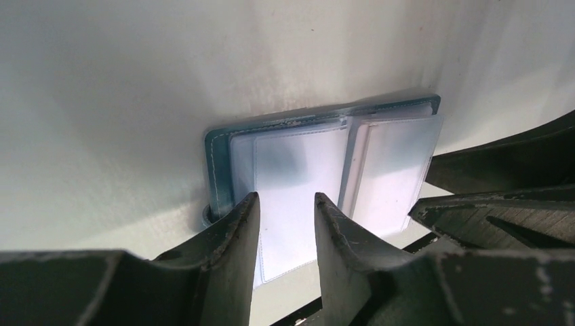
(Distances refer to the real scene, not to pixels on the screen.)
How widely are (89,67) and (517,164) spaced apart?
0.226m

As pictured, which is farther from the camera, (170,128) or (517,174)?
(517,174)

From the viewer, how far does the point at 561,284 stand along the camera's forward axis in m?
0.031

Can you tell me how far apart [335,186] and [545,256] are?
14.2 centimetres

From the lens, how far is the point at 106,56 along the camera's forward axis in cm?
10.2

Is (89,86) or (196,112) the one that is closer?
(89,86)

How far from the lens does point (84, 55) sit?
0.323 feet

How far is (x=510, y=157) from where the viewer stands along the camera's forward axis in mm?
177

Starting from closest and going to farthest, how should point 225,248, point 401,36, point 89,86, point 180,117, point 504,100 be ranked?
point 225,248 < point 89,86 < point 180,117 < point 401,36 < point 504,100

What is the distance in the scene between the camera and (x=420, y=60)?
17.5cm

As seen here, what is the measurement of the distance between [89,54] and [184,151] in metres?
0.050

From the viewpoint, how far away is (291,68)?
0.138 meters

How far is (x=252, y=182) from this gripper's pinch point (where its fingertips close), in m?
0.019

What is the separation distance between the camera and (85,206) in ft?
0.399

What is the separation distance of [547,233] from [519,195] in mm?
23

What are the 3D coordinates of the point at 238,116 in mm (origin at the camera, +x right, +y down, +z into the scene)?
(-24, -22, 136)

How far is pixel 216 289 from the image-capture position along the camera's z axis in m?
0.061

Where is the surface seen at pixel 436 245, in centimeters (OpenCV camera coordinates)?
(15.0, 8.3, 29.6)

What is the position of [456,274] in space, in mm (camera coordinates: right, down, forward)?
(18, 12, 32)

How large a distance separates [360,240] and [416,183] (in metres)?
0.137

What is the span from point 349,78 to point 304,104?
0.029m

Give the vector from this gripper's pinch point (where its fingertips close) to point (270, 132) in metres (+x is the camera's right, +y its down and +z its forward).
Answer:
(-0.008, -0.033, -0.008)

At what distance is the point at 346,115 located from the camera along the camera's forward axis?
0.535ft

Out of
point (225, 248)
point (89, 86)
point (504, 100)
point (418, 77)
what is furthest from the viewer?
point (504, 100)

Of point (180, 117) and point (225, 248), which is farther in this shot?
point (180, 117)

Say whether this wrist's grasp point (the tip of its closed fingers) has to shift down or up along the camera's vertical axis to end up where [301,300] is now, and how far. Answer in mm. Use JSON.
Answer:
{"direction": "down", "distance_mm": 95}

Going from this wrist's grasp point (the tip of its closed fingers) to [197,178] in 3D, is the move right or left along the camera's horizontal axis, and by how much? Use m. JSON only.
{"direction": "left", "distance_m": 0.043}
